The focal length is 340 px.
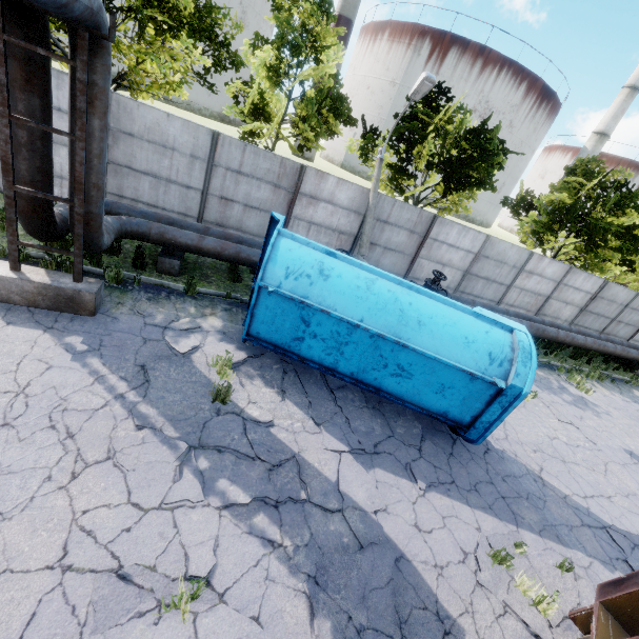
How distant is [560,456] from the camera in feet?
28.3

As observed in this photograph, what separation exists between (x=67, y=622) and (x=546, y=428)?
11056mm

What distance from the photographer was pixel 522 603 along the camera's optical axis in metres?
4.90

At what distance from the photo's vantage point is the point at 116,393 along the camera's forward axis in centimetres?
566

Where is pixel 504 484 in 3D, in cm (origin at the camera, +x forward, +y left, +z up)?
(699, -392, -350)

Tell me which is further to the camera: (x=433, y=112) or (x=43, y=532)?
(x=433, y=112)

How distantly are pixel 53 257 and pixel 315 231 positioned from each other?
809 cm

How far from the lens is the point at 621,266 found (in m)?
22.0

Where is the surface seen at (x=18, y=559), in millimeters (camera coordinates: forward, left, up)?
(3517, 3116, -2489)

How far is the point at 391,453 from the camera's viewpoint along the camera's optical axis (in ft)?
21.8

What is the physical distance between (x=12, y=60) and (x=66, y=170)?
18.8 ft

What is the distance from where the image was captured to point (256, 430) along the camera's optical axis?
19.5ft

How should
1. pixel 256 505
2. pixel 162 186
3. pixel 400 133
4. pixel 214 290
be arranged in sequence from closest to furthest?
pixel 256 505
pixel 214 290
pixel 162 186
pixel 400 133

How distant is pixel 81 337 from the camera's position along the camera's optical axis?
6.47m

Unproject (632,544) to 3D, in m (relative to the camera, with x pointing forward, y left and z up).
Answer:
(6.76, -6.46, -4.66)

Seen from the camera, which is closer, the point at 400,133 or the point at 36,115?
the point at 36,115

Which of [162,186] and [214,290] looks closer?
[214,290]

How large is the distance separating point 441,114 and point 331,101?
5223mm

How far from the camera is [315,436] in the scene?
20.8 feet

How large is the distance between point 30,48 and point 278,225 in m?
4.41

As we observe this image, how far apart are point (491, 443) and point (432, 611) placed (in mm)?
4604

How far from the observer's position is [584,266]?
19.3 metres

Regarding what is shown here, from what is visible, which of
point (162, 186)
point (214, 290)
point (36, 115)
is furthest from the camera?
point (162, 186)
